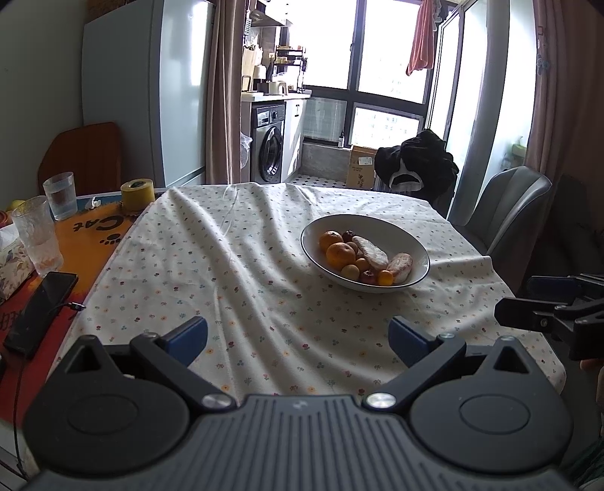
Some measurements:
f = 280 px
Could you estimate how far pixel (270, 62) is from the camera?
8.2 feet

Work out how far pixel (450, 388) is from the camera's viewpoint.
0.2 feet

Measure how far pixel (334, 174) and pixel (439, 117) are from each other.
4.2 feet

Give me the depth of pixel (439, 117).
6.9 feet

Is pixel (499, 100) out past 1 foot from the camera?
yes

